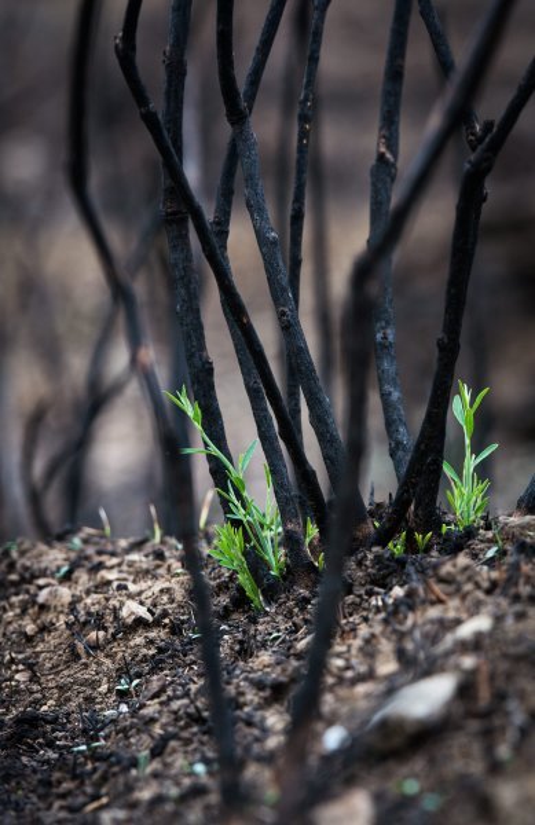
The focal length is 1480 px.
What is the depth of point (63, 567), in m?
1.090
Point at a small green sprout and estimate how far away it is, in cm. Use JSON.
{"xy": [239, 510], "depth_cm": 86.9}
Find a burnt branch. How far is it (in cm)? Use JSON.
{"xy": [337, 549], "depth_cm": 64.1}
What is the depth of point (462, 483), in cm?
89.5
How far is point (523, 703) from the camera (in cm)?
66.6
